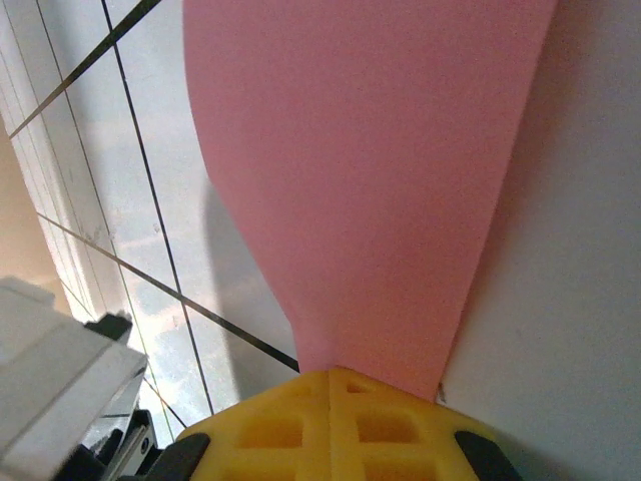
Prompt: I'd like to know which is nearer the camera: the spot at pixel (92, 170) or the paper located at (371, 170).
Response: the paper located at (371, 170)

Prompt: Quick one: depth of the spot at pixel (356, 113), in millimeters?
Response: 65 mm

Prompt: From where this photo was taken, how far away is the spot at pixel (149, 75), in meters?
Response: 0.123 m

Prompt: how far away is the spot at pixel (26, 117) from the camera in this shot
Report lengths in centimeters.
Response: 34.6 cm

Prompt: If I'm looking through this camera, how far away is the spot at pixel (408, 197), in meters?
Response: 0.063 m

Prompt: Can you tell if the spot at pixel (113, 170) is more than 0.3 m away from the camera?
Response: no

